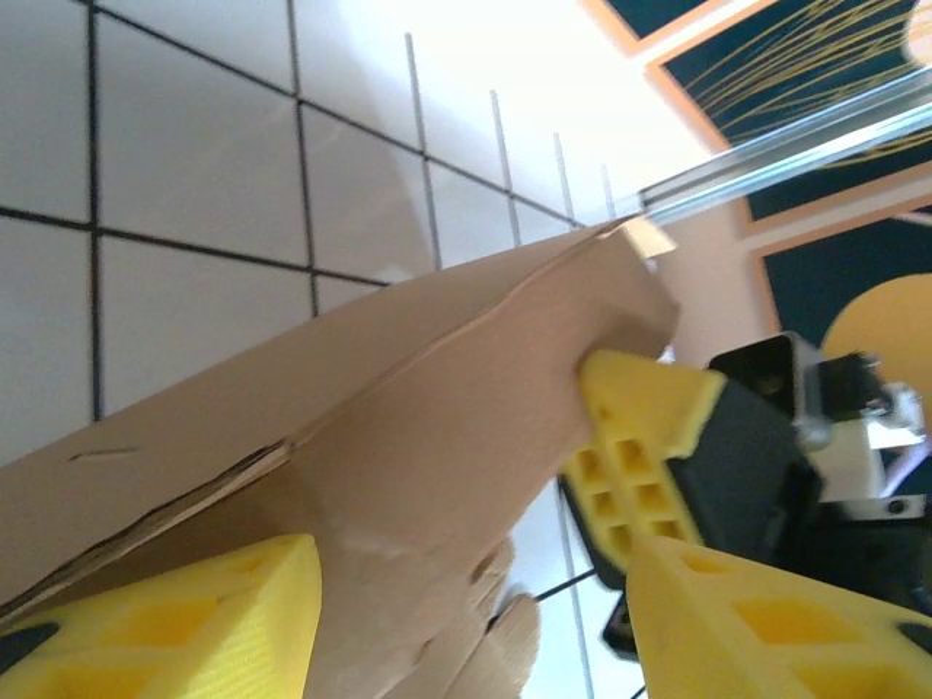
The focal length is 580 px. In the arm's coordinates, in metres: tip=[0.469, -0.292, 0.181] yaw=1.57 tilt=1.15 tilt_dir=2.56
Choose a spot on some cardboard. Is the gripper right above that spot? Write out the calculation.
Cardboard: pixel (439, 409)
Spot straight below the gripper: (383, 566)
Gap right in the image ~ 0.012 m
Gap up in the image ~ 0.033 m
Image right, in the arm's axes = (cos(yaw), sin(yaw)) = (cos(1.57), sin(1.57)) = (0.001, 1.000)
Image up, in the arm's axes = (-sin(yaw), cos(yaw)) = (-1.000, 0.001)
Move = gap right * image right + gap up * image up = 0.012 * (0.001, 1.000) + 0.033 * (-1.000, 0.001) = (-0.033, 0.012) m
Target = tip + move = (0.469, -0.292) + (-0.033, 0.012) = (0.436, -0.280) m
Length of the move = sqrt((-0.033)**2 + 0.012**2) = 0.035 m
Lined up (within 0.02 m)? 0.035 >= 0.02, so no
